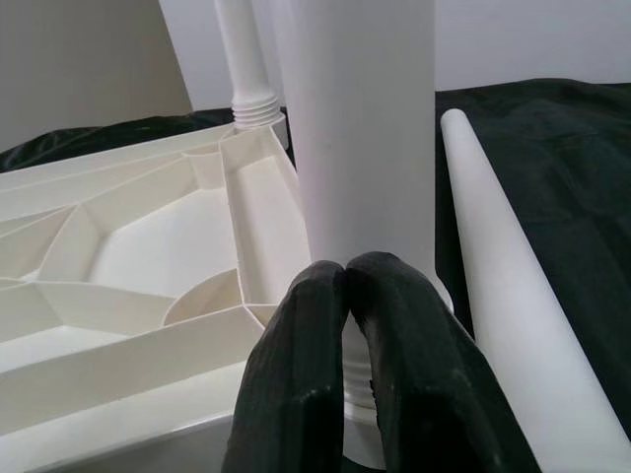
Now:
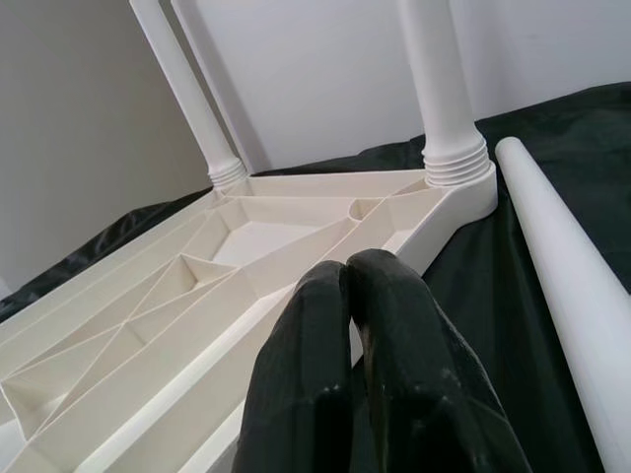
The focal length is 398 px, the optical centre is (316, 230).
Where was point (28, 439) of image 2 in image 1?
out of view
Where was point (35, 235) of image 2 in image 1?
out of view
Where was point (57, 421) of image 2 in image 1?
out of view
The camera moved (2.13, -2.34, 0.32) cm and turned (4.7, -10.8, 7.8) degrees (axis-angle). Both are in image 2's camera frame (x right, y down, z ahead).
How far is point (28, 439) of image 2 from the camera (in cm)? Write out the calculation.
Match in image 1: out of view, so can't triangulate
Depth by eye ~ 19.6 cm
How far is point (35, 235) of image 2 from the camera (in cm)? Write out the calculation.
Match in image 1: out of view, so can't triangulate
Depth by eye ~ 85.9 cm
